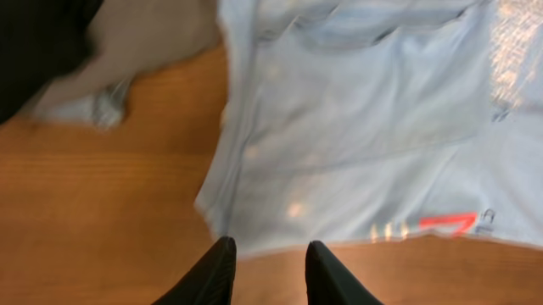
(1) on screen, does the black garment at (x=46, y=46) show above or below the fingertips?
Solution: In the photo, the black garment at (x=46, y=46) is above the fingertips.
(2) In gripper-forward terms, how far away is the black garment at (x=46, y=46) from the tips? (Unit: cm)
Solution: Estimated 11.4 cm.
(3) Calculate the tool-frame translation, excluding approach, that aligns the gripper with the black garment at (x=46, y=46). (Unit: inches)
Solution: Go 5.6 in to the left and 2.3 in up.
